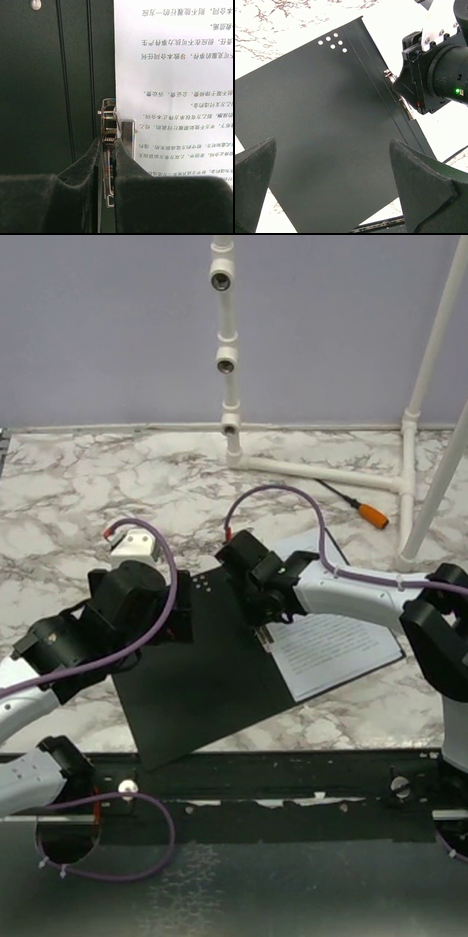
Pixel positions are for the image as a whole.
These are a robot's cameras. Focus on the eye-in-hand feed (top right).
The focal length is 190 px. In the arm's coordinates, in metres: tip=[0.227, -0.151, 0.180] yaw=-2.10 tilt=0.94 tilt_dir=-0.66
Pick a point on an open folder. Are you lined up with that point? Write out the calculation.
Open folder: at (315, 126)
Where the gripper would land if lowered vertically: (318, 136)
Error right in the picture ≈ -0.006 m
Error up in the picture ≈ 0.015 m
Picture right, in the arm's axes = (cos(yaw), sin(yaw)) = (cos(-2.10), sin(-2.10)) = (-0.505, -0.863)
Picture up, in the arm's axes = (-sin(yaw), cos(yaw)) = (0.863, -0.505)
Move = error right × picture right + error up × picture up = -0.006 × (-0.505, -0.863) + 0.015 × (0.863, -0.505) = (0.016, -0.002) m
Target = tip + move = (0.227, -0.151) + (0.016, -0.002) = (0.243, -0.153) m
Length of the move = √(0.016² + (-0.002)²) = 0.016 m
Lined up (within 0.02 m)? 0.016 < 0.02, so yes
